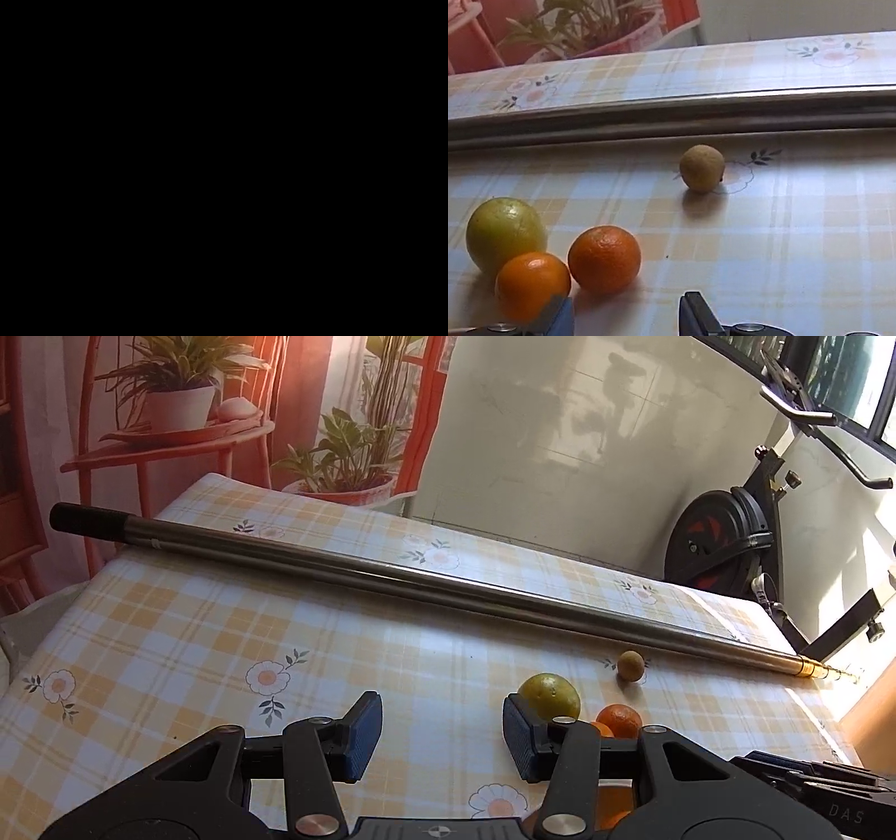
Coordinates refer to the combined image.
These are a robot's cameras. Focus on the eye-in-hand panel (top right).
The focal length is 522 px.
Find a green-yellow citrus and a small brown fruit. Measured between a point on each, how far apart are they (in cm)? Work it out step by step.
Green-yellow citrus: at (505, 236), depth: about 27.8 cm
Small brown fruit: at (702, 168), depth: about 30.0 cm
Offset in the image plane: about 11.6 cm
Depth offset = 30.0 - 27.8 = 2.2 cm
Straight-line distance = sqrt(offset in the image plane^2 + depth offset^2) = sqrt(11.6^2 + 2.2^2) = 11.8 cm
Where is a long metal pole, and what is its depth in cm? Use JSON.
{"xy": [718, 111], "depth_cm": 33.3}
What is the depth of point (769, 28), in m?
1.372
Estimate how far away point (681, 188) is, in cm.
32.0
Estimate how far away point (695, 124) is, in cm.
34.0
